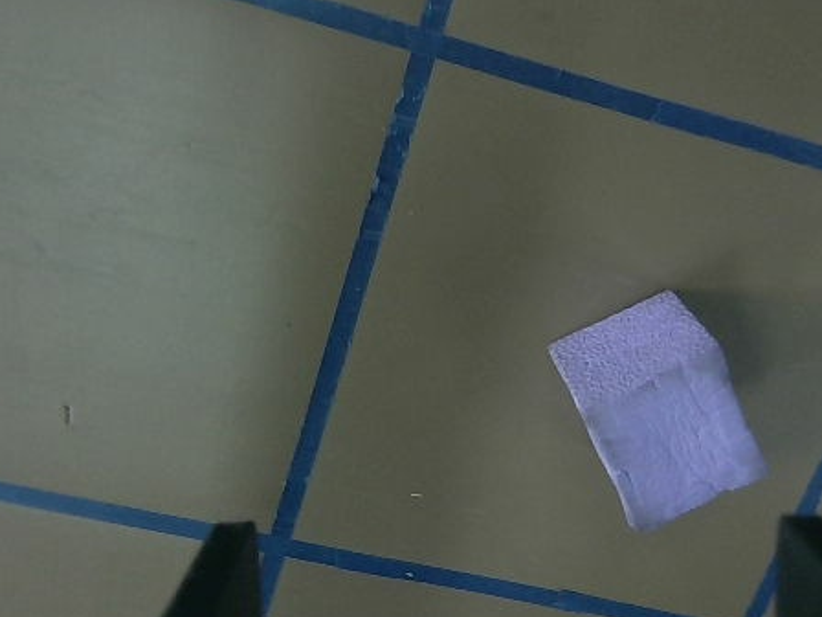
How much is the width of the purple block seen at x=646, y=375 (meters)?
0.055 meters
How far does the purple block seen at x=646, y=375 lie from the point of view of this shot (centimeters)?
31.6 centimeters
